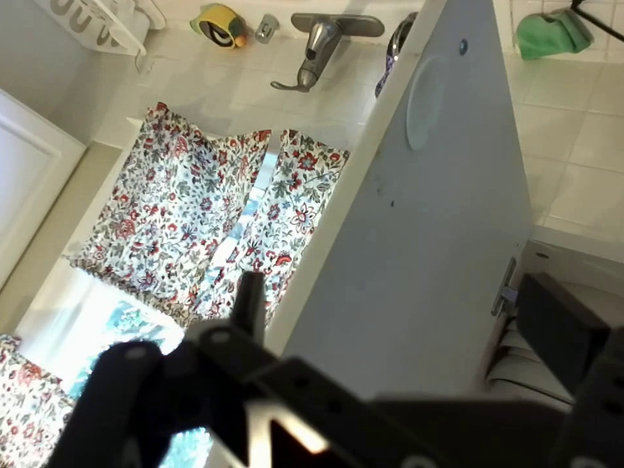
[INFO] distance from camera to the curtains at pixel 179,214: 1.187 m
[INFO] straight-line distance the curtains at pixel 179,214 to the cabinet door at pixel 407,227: 0.989 m
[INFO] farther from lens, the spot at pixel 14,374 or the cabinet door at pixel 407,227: the spot at pixel 14,374
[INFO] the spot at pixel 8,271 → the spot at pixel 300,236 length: 0.936 m
